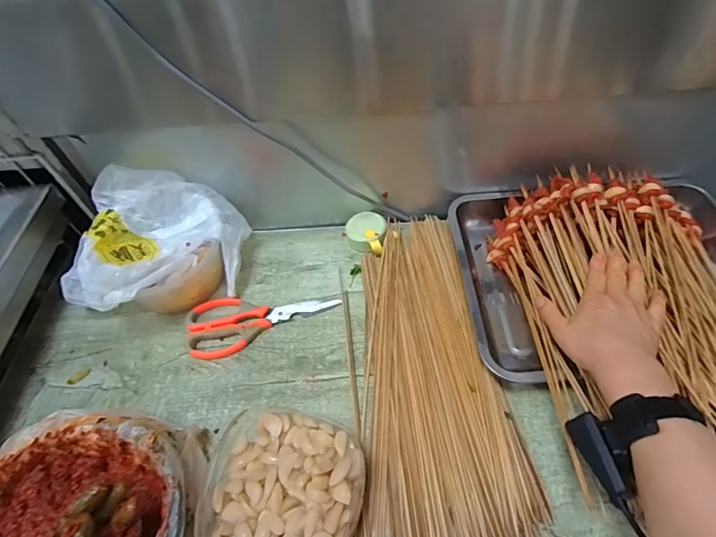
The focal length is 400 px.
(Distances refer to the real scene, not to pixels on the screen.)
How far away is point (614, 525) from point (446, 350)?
0.777ft

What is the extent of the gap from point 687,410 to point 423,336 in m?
0.272

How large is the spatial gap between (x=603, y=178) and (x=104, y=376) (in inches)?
28.61

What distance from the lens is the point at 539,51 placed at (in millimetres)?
672

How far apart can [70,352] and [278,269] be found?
0.956 ft

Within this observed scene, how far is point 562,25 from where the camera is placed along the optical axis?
64.9 centimetres

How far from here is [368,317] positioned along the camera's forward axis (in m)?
0.539

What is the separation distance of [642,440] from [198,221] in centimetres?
55.7

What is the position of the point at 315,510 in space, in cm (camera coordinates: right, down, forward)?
(-3.7, 21.4, 35.5)

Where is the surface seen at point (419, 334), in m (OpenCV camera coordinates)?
(0.080, 0.086, 0.514)

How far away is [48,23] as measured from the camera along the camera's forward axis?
0.576 metres

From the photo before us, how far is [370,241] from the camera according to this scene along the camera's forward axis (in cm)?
59.0

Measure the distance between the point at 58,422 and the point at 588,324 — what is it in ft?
1.825

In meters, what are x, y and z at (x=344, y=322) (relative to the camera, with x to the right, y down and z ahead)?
(-0.017, 0.073, 0.546)

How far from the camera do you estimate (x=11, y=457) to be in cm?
40.3

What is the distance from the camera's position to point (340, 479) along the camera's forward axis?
0.367m

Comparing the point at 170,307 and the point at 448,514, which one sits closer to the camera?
the point at 448,514

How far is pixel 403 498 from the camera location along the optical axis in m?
0.414

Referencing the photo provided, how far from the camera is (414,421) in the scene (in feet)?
1.490

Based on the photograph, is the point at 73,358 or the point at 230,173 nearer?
the point at 73,358

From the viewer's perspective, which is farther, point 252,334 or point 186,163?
point 186,163
